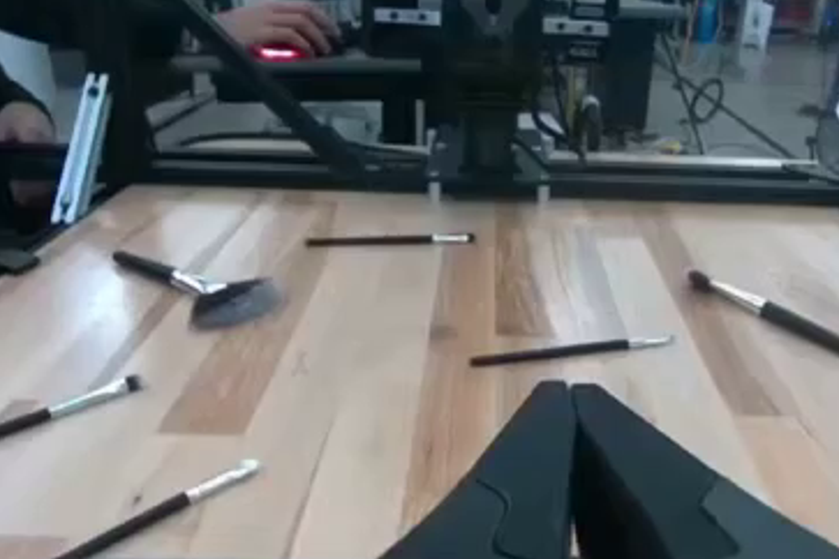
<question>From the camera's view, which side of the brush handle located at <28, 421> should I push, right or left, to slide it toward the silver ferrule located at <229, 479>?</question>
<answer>left</answer>
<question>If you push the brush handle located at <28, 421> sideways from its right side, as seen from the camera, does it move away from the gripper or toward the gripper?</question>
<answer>away from the gripper</answer>
